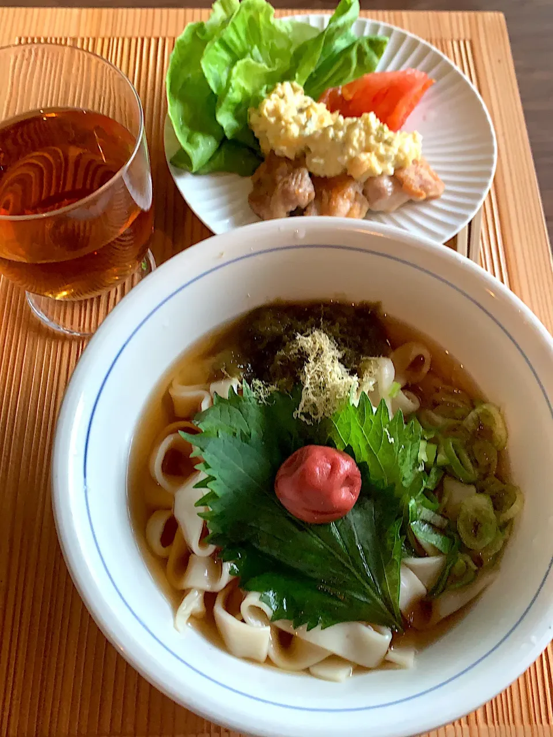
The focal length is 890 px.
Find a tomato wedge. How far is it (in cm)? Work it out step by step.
Pixel: (379, 96)
Edges: (321, 102), (433, 83)
Span in pixels = √((433 − 321)² + (102 − 83)²) = 114 px
Real span ≈ 6.1 cm
Depth = focal length × real span ÷ span in pixels = 890 × 6.1 ÷ 114 = 47.6 cm
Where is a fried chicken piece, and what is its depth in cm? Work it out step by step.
Pixel: (403, 187)
Edges: (366, 197), (439, 177)
Span in pixels = √((439 − 366)² + (197 − 177)²) = 76 px
Real span ≈ 3.9 cm
Depth = focal length × real span ÷ span in pixels = 890 × 3.9 ÷ 76 = 45.7 cm
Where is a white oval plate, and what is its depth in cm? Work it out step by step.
Pixel: (432, 120)
Edges: (181, 193), (491, 122)
Span in pixels = √((491 − 181)² + (193 − 122)²) = 318 px
Real span ≈ 16.9 cm
Depth = focal length × real span ÷ span in pixels = 890 × 16.9 ÷ 318 = 47.3 cm
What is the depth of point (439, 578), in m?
0.35
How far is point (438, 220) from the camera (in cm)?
45.4
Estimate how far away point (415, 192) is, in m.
0.46
